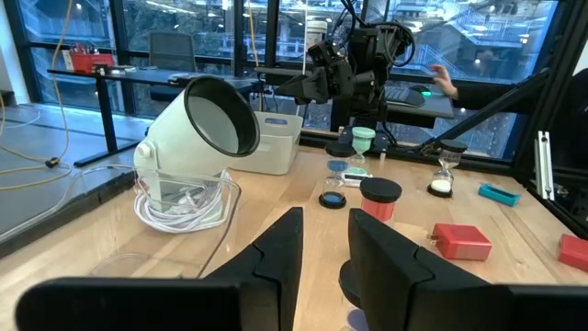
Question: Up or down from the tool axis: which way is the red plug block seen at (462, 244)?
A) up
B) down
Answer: B)

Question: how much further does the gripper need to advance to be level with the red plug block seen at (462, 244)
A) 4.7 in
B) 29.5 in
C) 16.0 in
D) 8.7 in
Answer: D)

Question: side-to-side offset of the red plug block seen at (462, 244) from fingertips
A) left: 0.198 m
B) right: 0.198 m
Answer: B)

